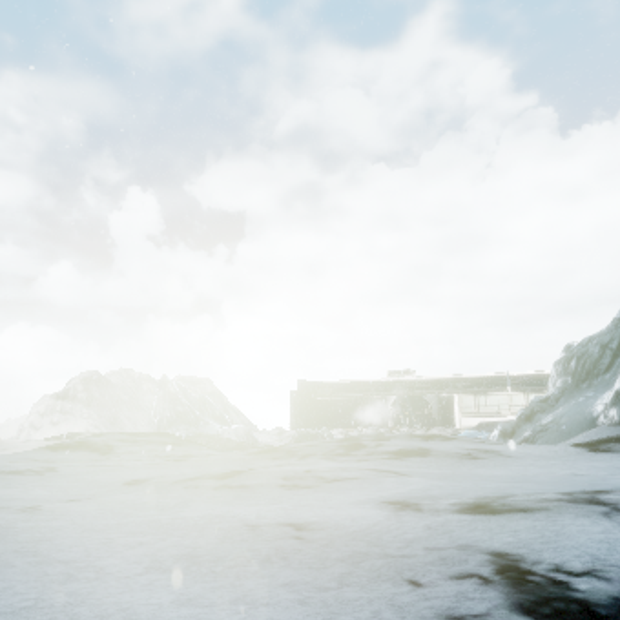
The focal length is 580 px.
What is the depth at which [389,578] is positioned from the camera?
170 centimetres

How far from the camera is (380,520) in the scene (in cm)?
252

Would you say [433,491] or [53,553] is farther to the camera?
[433,491]

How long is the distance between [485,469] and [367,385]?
47.4 m

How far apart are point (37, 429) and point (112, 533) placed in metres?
34.7

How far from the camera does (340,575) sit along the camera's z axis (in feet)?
5.80

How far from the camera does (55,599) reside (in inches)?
62.1

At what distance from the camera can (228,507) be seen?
3212 millimetres

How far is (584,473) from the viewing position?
5.21 meters

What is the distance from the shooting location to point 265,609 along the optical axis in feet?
4.81

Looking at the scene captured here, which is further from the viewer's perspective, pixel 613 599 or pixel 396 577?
pixel 396 577

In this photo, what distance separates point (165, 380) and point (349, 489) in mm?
40451

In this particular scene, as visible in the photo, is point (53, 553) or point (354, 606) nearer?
point (354, 606)

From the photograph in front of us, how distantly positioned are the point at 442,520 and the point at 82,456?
38.7ft

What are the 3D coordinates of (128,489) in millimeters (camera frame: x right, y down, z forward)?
(-1441, 1445, 4392)

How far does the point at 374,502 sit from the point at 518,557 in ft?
4.34

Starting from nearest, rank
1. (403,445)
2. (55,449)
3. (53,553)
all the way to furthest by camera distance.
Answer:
(53,553)
(403,445)
(55,449)

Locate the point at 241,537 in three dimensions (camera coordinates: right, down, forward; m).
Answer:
(-0.29, 0.97, 2.37)

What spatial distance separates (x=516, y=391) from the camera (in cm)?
4706

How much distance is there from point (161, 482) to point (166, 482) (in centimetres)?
9

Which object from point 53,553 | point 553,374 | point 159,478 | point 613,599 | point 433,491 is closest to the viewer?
point 613,599

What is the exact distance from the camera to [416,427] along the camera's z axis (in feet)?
156

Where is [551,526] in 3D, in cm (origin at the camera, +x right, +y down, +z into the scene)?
(86, 80, 215)
